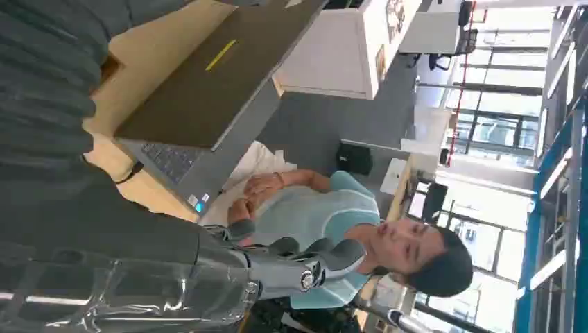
The surface at (396, 320) is at a depth of 1.937m.
The depth of the surface at (414, 158) exceeds that of the surface at (347, 292) by 2.537m.
The surface at (464, 282) sits 0.640m from the camera.
